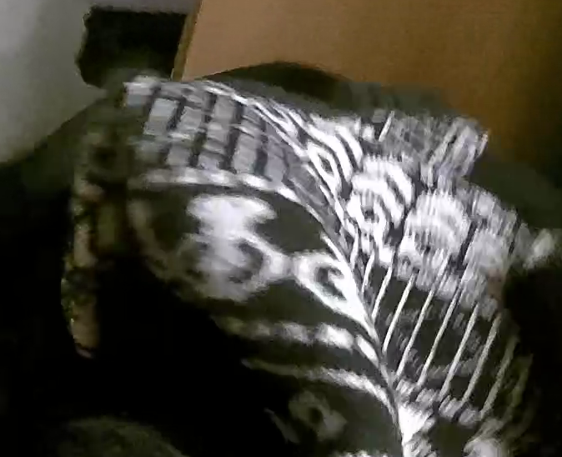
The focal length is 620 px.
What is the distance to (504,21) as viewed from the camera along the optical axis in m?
0.338

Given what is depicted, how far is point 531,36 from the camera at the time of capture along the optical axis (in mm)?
335

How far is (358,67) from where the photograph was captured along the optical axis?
38.0 centimetres

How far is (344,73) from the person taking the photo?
0.384 m

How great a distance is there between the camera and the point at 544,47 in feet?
1.099

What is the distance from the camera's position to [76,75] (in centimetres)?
119.0

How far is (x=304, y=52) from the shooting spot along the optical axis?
385 mm
